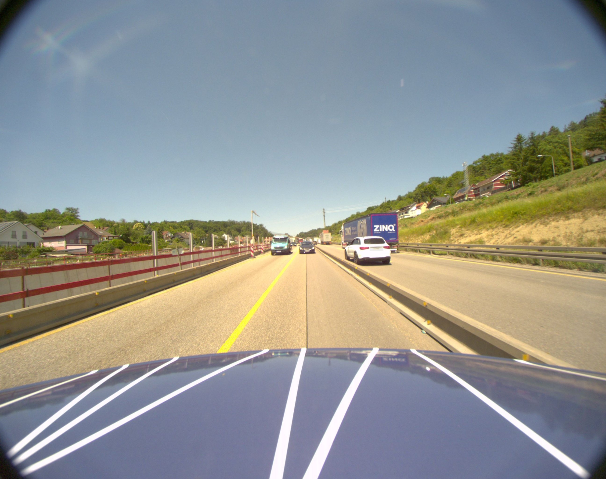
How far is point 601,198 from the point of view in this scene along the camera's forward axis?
12549 mm

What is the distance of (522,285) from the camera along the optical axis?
6.81 m

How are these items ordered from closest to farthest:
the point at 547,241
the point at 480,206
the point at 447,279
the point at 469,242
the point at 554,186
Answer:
the point at 447,279, the point at 547,241, the point at 469,242, the point at 554,186, the point at 480,206

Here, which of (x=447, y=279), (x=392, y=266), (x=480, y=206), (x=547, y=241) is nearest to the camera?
(x=447, y=279)

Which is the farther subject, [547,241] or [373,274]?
[547,241]

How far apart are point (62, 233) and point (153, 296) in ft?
330

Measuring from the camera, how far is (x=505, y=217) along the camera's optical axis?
1801 centimetres

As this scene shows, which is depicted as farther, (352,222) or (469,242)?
(352,222)

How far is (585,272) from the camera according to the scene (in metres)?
7.83

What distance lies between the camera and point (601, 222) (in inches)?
449

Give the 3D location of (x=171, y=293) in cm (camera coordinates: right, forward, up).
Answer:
(-459, 737, -180)

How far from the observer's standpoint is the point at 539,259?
8.99 metres

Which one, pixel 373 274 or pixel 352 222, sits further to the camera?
pixel 352 222

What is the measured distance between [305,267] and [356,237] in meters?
14.3

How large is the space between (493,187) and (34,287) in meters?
110

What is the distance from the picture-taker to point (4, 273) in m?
22.7

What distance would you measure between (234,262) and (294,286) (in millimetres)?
9478

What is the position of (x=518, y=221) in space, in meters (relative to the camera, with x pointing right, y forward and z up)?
(16.65, 16.54, 1.62)

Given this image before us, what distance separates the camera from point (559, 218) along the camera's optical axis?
1388 cm

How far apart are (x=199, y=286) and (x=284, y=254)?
17.6 meters

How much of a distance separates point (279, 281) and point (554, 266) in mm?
11418

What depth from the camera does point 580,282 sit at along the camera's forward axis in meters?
6.84

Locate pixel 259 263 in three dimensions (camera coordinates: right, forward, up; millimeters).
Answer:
(-3362, 16172, -1663)
